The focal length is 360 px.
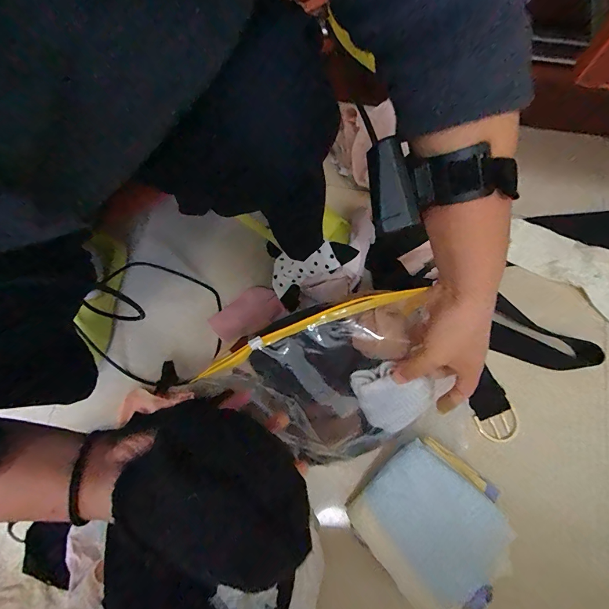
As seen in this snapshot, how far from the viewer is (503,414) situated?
20.11 inches

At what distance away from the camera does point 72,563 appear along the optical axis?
43.6 cm

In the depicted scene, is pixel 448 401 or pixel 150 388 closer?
pixel 448 401

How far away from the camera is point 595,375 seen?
52.5cm

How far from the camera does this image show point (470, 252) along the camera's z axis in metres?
0.270

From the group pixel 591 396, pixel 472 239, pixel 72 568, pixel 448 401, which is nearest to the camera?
pixel 472 239

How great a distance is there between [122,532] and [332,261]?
408mm

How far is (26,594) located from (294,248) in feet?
1.820

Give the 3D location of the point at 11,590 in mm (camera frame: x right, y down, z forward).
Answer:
(-370, 362, 449)

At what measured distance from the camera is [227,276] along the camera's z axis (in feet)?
1.947

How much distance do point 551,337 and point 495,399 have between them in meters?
0.124

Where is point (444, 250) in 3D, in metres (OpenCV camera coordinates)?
(0.112, -0.043, 0.283)

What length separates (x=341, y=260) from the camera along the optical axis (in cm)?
52.2

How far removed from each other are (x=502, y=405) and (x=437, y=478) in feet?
0.514

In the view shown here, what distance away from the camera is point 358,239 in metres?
0.554

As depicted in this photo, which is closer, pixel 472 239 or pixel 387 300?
pixel 472 239

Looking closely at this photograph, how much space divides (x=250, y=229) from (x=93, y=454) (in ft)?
1.355

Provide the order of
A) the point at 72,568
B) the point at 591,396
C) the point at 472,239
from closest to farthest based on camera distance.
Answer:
the point at 472,239 → the point at 72,568 → the point at 591,396

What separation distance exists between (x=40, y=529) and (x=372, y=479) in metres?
0.426

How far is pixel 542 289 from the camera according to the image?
1.835 feet

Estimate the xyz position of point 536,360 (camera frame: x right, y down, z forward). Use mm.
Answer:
(343, 83, 526)

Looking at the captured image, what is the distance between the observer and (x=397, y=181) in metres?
0.266
